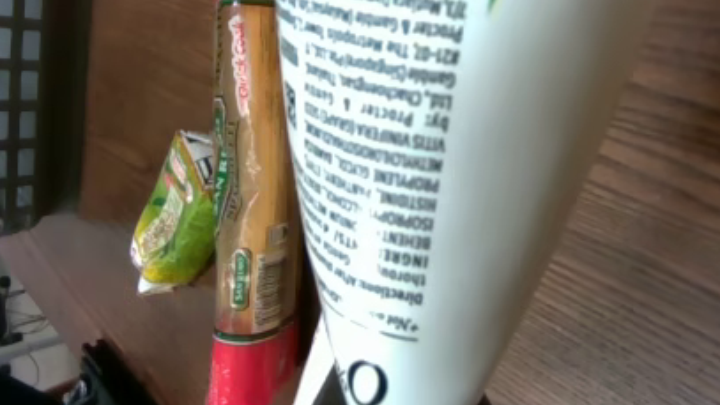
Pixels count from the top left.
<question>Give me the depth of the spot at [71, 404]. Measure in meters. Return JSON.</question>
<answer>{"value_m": 0.555}</answer>
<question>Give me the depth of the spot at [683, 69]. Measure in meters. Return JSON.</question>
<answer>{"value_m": 0.199}</answer>
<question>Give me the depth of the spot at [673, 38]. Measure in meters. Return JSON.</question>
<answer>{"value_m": 0.200}</answer>
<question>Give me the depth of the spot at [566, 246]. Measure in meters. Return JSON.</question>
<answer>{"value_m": 0.238}</answer>
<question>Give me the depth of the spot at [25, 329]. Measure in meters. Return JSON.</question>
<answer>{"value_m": 3.494}</answer>
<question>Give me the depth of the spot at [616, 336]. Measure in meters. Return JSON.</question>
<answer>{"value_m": 0.228}</answer>
